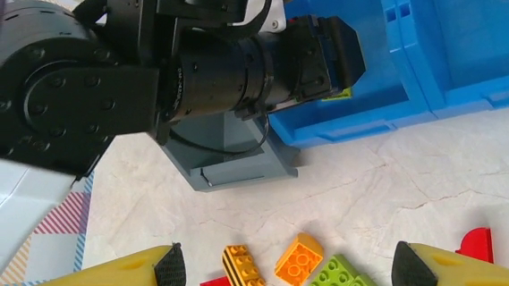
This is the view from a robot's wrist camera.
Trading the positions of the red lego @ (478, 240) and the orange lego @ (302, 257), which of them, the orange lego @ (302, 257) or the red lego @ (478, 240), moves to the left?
The red lego
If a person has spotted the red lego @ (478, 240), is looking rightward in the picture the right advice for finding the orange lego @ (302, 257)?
No
